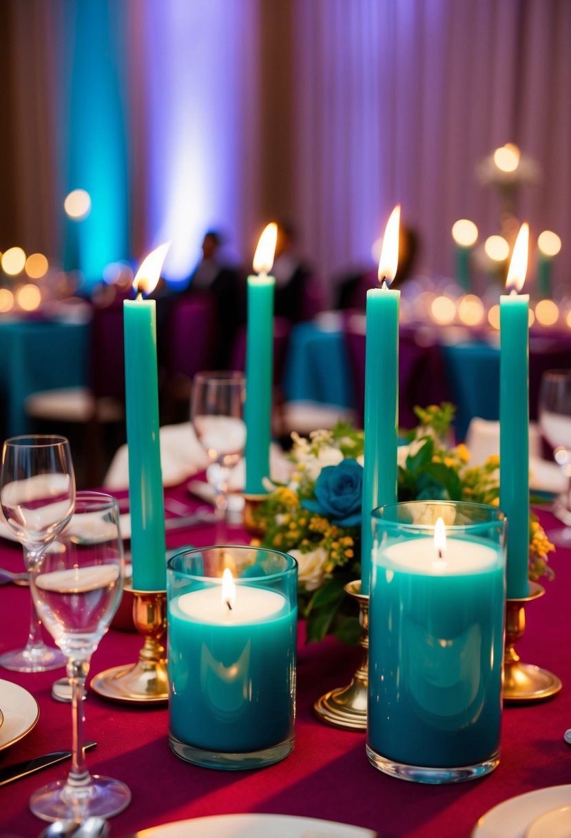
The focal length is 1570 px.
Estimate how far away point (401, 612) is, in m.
0.939
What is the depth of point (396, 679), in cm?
94.6
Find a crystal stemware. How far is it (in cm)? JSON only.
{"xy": [78, 635], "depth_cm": 91.7}
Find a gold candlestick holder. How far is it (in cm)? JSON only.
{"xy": [357, 690], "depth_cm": 104.4}
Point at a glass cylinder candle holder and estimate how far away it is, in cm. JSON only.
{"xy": [437, 639], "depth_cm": 93.4}
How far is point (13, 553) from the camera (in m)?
1.422
